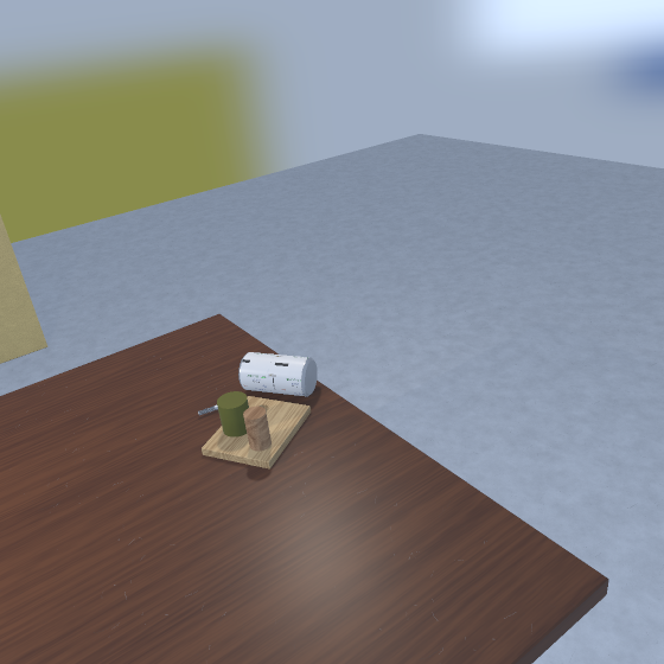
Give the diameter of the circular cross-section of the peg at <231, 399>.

1.8 inches

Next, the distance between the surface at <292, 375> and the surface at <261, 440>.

5.8 inches

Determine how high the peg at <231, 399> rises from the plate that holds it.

2.1 inches

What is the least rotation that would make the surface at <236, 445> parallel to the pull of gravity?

90°

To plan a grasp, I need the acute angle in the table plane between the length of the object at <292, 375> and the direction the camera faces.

68°

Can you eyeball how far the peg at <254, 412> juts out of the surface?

2.3 inches

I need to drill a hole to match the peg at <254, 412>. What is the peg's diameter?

1.3 inches

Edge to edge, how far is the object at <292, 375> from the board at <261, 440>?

0.6 inches

